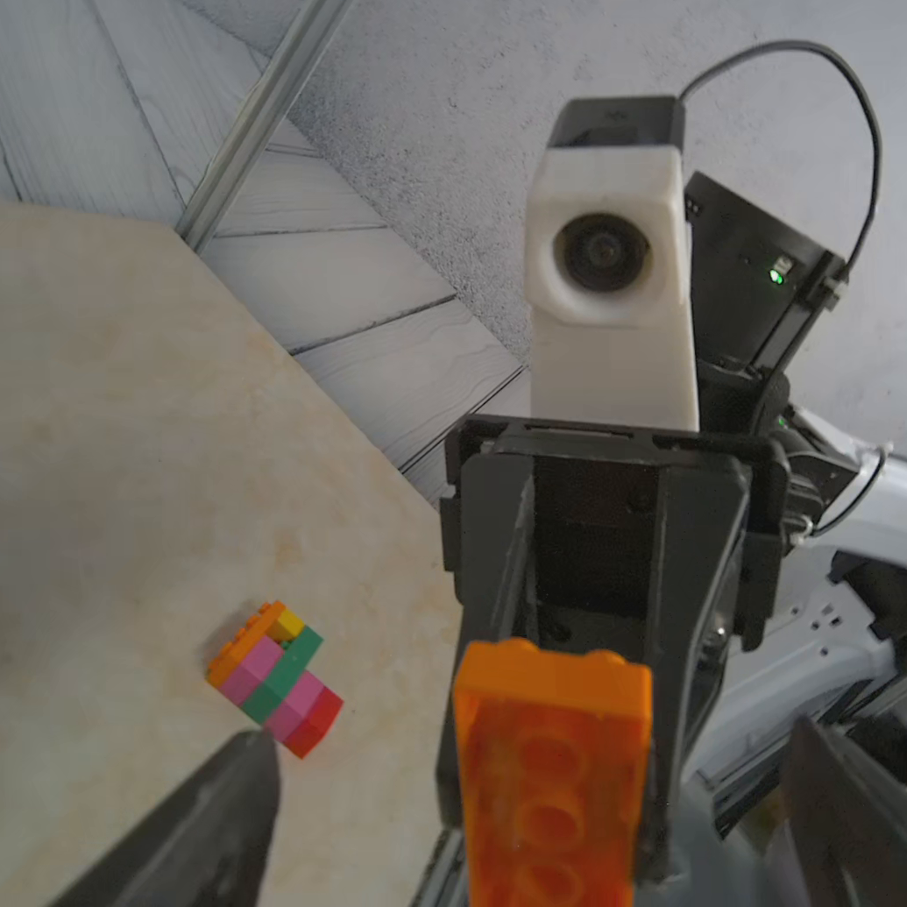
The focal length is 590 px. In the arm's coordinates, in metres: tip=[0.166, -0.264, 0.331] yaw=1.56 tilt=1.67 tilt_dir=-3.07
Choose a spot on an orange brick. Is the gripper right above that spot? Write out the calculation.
Orange brick: pixel (553, 764)
Spot straight below the gripper: (519, 747)
Gap right in the picture ≈ 0.004 m
Gap up in the picture ≈ -0.004 m
Picture right, in the arm's axes = (cos(yaw), sin(yaw)) = (cos(1.56), sin(1.56)) = (0.011, 1.000)
Picture up, in the arm's axes = (-sin(yaw), cos(yaw)) = (-1.000, 0.011)
Move = gap right × picture right + gap up × picture up = 0.004 × (0.011, 1.000) + (-0.004) × (-1.000, 0.011) = (0.004, 0.004) m
Goal = tip + move = (0.166, -0.264) + (0.004, 0.004) = (0.170, -0.260) m
Distance to move = √(0.004² + 0.004²) = 0.006 m
Lined up (within 0.02 m)? 0.006 < 0.02, so yes
